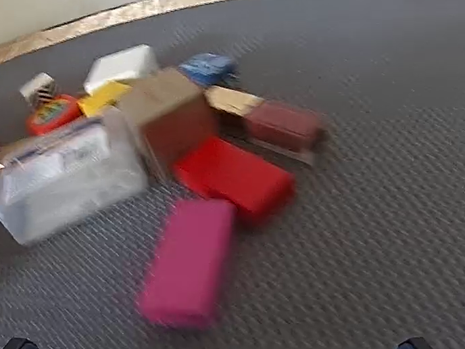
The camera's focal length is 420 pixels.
- how wide would u say the pink case at x=180, y=293 is
In centimetres, please. Round it.
- approx. 3 cm
- Estimate the distance that separates the small white box at x=127, y=65 and the pink case at x=180, y=293. In centimetres, please. Round it.
- approx. 20 cm
- From the camera, how far is the pink case at x=180, y=293, in centimetres? Round it.
- approx. 18 cm
